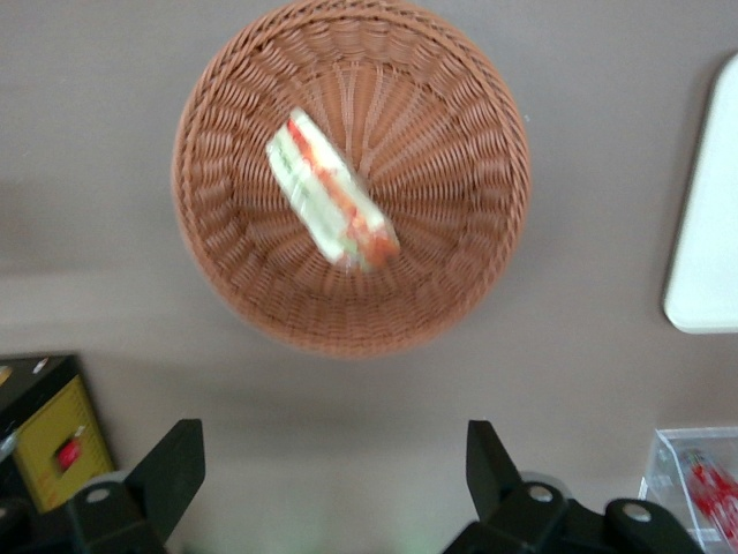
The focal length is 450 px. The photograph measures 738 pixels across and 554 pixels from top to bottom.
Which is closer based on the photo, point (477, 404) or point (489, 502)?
point (489, 502)

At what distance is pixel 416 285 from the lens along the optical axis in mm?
440

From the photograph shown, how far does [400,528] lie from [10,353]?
50.2cm

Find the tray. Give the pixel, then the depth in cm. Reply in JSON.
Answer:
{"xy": [706, 230], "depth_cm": 43.1}

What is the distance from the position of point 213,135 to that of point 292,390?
280 millimetres

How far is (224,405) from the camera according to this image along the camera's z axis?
0.509m

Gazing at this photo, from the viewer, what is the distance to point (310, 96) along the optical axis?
0.380 metres

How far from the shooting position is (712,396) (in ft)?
1.653

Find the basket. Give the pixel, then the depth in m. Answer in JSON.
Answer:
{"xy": [218, 230], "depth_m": 0.399}

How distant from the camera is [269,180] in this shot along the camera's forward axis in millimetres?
402

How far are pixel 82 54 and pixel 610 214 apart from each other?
0.495 metres

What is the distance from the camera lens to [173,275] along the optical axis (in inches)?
17.75

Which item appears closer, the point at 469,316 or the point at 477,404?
the point at 469,316

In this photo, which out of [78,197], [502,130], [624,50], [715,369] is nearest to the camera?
[502,130]

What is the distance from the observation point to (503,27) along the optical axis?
371 millimetres

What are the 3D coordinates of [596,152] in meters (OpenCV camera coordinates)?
(0.206, -0.119, 0.407)

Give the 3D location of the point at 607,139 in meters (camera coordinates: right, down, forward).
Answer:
(0.213, -0.130, 0.403)

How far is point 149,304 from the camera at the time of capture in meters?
0.462

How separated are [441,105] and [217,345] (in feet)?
1.080

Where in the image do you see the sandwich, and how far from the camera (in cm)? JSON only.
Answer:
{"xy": [331, 191], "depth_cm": 31.8}
